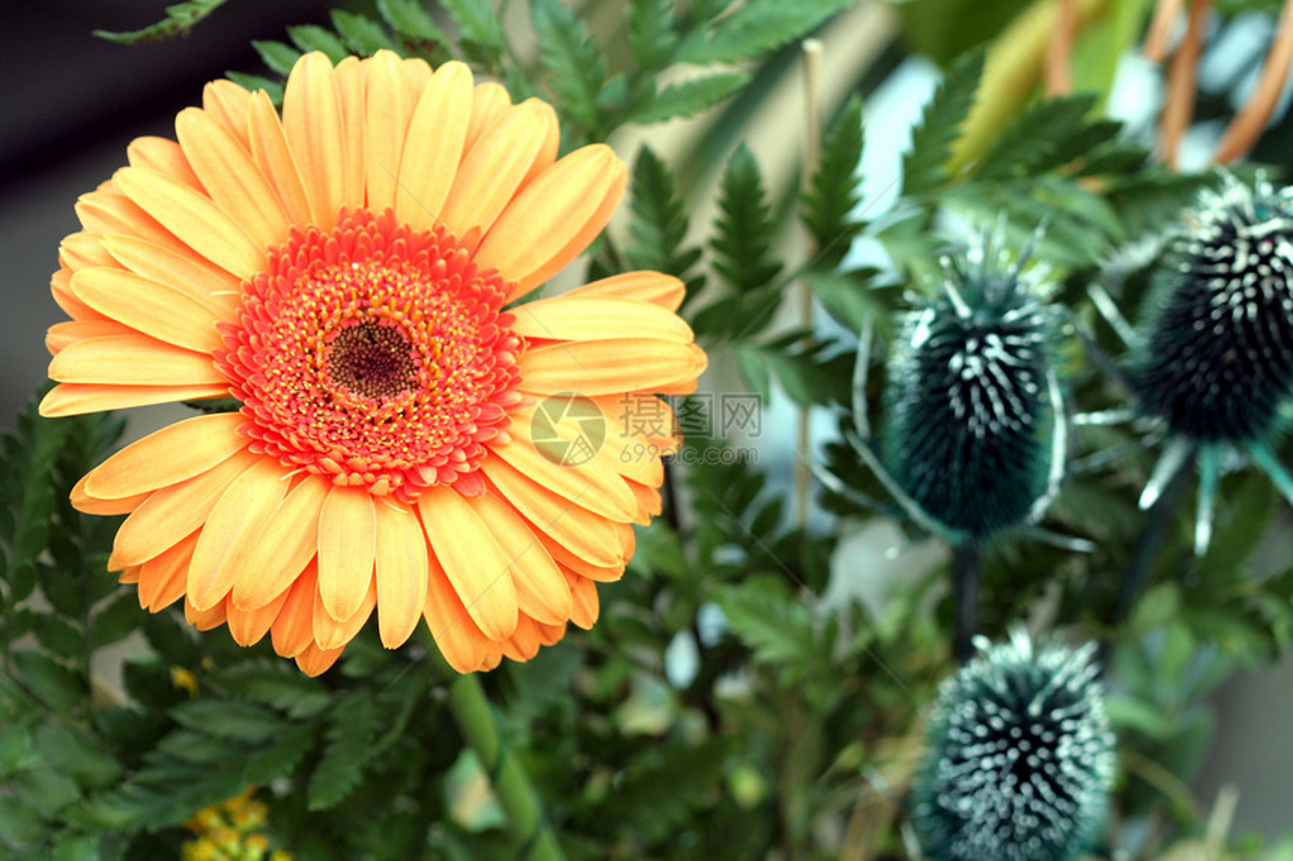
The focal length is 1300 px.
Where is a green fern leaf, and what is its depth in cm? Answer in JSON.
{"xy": [836, 190], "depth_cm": 25.4}
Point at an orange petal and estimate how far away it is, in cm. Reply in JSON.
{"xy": [121, 397], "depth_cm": 18.4}
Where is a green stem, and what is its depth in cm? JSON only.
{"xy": [502, 770], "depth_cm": 23.6}
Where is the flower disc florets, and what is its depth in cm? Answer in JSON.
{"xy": [375, 358], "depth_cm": 21.2}
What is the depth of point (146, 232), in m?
0.191
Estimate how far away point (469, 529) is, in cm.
19.3
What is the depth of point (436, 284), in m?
0.207
